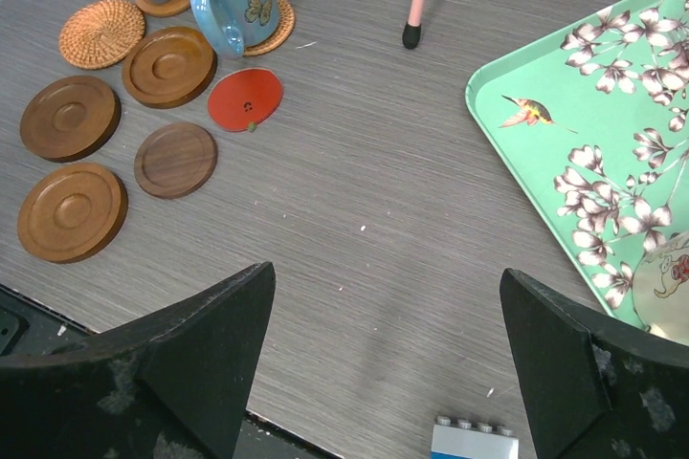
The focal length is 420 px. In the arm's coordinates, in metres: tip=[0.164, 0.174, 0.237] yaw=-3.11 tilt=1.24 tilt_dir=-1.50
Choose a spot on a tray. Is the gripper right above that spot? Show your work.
Tray: pixel (624, 182)
Going straight down, the gripper lands at: (411, 340)
Error right in the image: about 0.206 m
Error up in the image: about 0.146 m
Image right, in the arm's axes = (cos(yaw), sin(yaw)) = (cos(-3.11), sin(-3.11)) = (-1.000, -0.032)
Image up, in the arm's axes = (-sin(yaw), cos(yaw)) = (0.032, -1.000)
Move = error right * image right + error up * image up = 0.206 * (-1.000, -0.032) + 0.146 * (0.032, -1.000) = (-0.201, -0.153) m
Target = tip + move = (0.164, 0.174) + (-0.201, -0.153) = (-0.037, 0.021) m
Length of the move = sqrt((-0.201)^2 + (-0.153)^2) = 0.253 m
Lined up (within 0.02 m)? 0.253 >= 0.02, so no
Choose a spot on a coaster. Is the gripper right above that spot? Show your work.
Coaster: pixel (72, 214)
Going straight down, the gripper lands at: (411, 340)
Error right in the image: about -0.350 m
Error up in the image: about 0.124 m
Image right, in the arm's axes = (cos(yaw), sin(yaw)) = (cos(-3.11), sin(-3.11)) = (-1.000, -0.032)
Image up, in the arm's axes = (-sin(yaw), cos(yaw)) = (0.032, -1.000)
Move = error right * image right + error up * image up = -0.350 * (-1.000, -0.032) + 0.124 * (0.032, -1.000) = (0.354, -0.113) m
Target = tip + move = (0.164, 0.174) + (0.354, -0.113) = (0.518, 0.061) m
Length of the move = sqrt(0.354^2 + (-0.113)^2) = 0.372 m
Lined up (within 0.02 m)? 0.372 >= 0.02, so no
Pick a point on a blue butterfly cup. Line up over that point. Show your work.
Blue butterfly cup: pixel (238, 23)
Going straight down, the gripper lands at: (411, 340)
Error right in the image: about -0.172 m
Error up in the image: about 0.311 m
Image right, in the arm's axes = (cos(yaw), sin(yaw)) = (cos(-3.11), sin(-3.11)) = (-1.000, -0.032)
Image up, in the arm's axes = (-sin(yaw), cos(yaw)) = (0.032, -1.000)
Move = error right * image right + error up * image up = -0.172 * (-1.000, -0.032) + 0.311 * (0.032, -1.000) = (0.182, -0.305) m
Target = tip + move = (0.164, 0.174) + (0.182, -0.305) = (0.346, -0.131) m
Length of the move = sqrt(0.182^2 + (-0.305)^2) = 0.355 m
Lined up before moving (within 0.02 m)? 0.355 >= 0.02, so no
